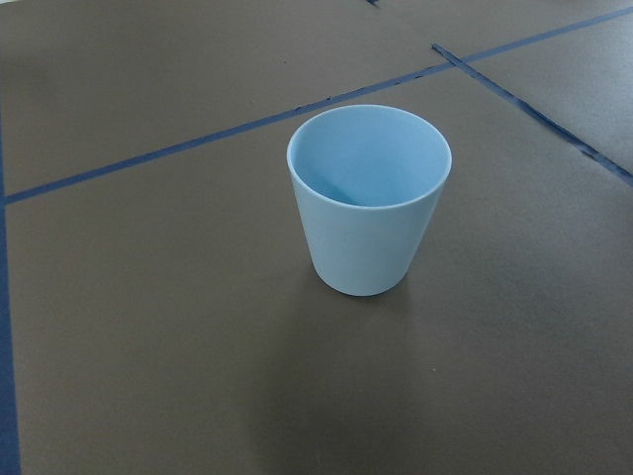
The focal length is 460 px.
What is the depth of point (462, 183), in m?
0.323
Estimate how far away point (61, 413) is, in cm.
22.5
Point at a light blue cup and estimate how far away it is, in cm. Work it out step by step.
Pixel: (370, 165)
Edges: (319, 275), (390, 107)
Apparent size = √((390 − 319)² + (275 − 107)²) = 182 px
Actual size ≈ 9.8 cm
Depth = focal length × actual size ÷ apparent size = 460 × 9.8 ÷ 182 = 24.8 cm
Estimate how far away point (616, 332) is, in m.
0.242
